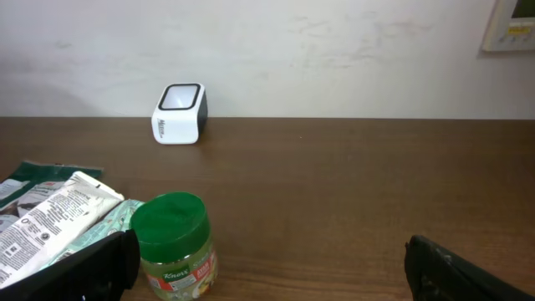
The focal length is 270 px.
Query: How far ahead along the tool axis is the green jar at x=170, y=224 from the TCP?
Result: Roughly 10.9 centimeters.
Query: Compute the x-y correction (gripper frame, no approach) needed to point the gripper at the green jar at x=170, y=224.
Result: You'd move 8.1 centimeters to the left and 8.1 centimeters down.
